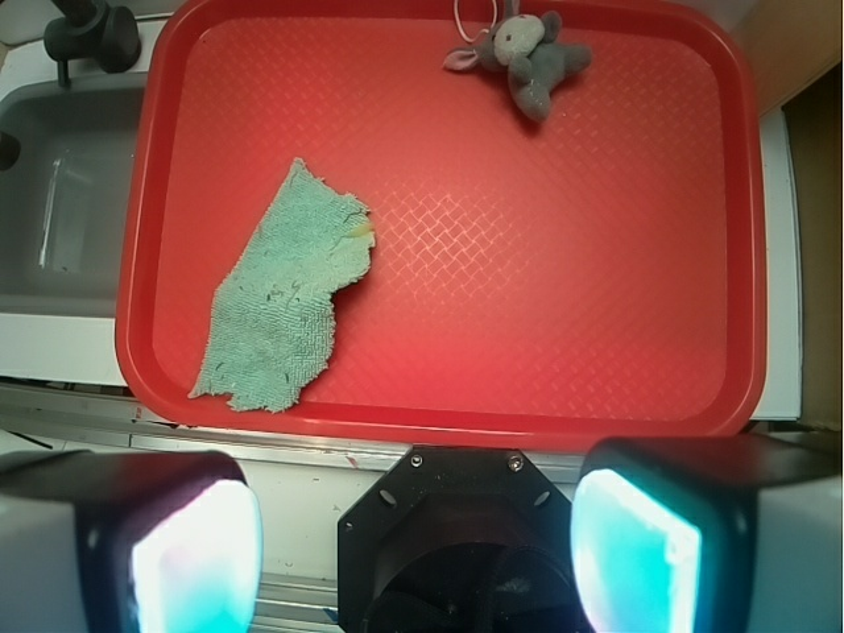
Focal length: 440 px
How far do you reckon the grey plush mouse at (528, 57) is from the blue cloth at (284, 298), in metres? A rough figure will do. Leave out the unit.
0.21

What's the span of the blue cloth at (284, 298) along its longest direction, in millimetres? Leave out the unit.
151

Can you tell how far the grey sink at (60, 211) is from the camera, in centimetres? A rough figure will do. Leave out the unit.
30

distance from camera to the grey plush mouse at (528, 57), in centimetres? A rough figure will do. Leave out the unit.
26

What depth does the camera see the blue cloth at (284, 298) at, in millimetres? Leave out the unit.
241

